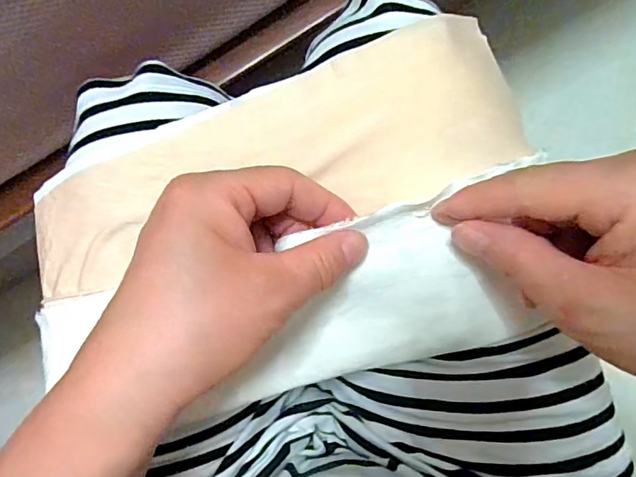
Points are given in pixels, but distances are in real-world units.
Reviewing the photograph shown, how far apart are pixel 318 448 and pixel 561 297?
0.611 ft

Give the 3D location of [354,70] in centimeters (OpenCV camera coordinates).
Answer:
(1.7, -8.0, 22.9)

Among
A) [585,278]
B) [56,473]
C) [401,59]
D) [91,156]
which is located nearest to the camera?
[56,473]

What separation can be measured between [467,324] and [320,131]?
0.12 m

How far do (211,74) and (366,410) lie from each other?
0.26 m

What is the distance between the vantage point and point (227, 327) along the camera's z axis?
0.17 metres

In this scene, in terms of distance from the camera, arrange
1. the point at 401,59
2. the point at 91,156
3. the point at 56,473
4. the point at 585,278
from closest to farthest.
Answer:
1. the point at 56,473
2. the point at 585,278
3. the point at 401,59
4. the point at 91,156

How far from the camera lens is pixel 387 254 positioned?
22.7 cm

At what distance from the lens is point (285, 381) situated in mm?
248

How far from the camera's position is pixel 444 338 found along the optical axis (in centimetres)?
23.8

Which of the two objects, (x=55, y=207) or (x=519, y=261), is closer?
(x=519, y=261)

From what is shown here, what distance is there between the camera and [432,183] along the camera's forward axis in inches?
8.85

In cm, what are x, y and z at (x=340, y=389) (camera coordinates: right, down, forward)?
(1.4, 9.5, 30.0)

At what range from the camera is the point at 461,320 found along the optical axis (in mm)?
235

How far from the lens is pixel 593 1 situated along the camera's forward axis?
0.84 meters

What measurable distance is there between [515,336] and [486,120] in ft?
0.34

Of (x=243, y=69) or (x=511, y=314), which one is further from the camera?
(x=243, y=69)

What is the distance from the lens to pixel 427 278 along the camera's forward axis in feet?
0.76

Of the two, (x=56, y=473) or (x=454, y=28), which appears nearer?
(x=56, y=473)

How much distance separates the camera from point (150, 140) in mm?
241

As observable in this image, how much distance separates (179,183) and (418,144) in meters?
0.11

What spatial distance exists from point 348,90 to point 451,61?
4.9cm

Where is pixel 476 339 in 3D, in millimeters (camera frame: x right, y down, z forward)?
(76, 49, 237)
